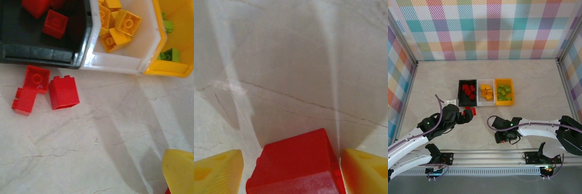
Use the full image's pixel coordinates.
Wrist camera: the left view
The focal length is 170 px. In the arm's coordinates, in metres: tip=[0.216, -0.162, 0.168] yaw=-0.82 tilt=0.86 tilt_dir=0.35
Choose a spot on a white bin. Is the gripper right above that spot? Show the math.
White bin: pixel (129, 62)
Spot straight below the gripper: (28, 154)
Error right in the image ≈ 0.144 m
Error up in the image ≈ 0.140 m
Image right, in the arm's axes = (cos(yaw), sin(yaw)) = (cos(-0.82), sin(-0.82)) = (0.682, -0.731)
Image up, in the arm's axes = (-sin(yaw), cos(yaw)) = (0.731, 0.682)
Move = error right · image right + error up · image up = 0.144 · (0.682, -0.731) + 0.140 · (0.731, 0.682) = (0.201, -0.010) m
Goal = tip + move = (0.216, -0.162) + (0.201, -0.010) = (0.417, -0.172) m
Distance to move = √(0.201² + (-0.010)²) = 0.201 m
Lined up (within 0.02 m)? 0.201 ≥ 0.02, so no
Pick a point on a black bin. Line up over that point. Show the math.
Black bin: pixel (38, 55)
Spot straight below the gripper: (28, 154)
Error right in the image ≈ -0.003 m
Error up in the image ≈ 0.124 m
Image right, in the arm's axes = (cos(yaw), sin(yaw)) = (cos(-0.82), sin(-0.82)) = (0.682, -0.731)
Image up, in the arm's axes = (-sin(yaw), cos(yaw)) = (0.731, 0.682)
Move = error right · image right + error up · image up = -0.003 · (0.682, -0.731) + 0.124 · (0.731, 0.682) = (0.089, 0.087) m
Goal = tip + move = (0.216, -0.162) + (0.089, 0.087) = (0.305, -0.075) m
Distance to move = √(0.089² + 0.087²) = 0.124 m
Lined up to begin with (within 0.02 m)? 0.124 ≥ 0.02, so no
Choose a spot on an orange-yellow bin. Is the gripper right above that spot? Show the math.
Orange-yellow bin: pixel (184, 28)
Spot straight below the gripper: (28, 154)
Error right in the image ≈ 0.283 m
Error up in the image ≈ 0.238 m
Image right, in the arm's axes = (cos(yaw), sin(yaw)) = (cos(-0.82), sin(-0.82)) = (0.682, -0.731)
Image up, in the arm's axes = (-sin(yaw), cos(yaw)) = (0.731, 0.682)
Move = error right · image right + error up · image up = 0.283 · (0.682, -0.731) + 0.238 · (0.731, 0.682) = (0.367, -0.045) m
Goal = tip + move = (0.216, -0.162) + (0.367, -0.045) = (0.583, -0.207) m
Distance to move = √(0.367² + (-0.045)²) = 0.370 m
Lined up (within 0.02 m)? 0.370 ≥ 0.02, so no
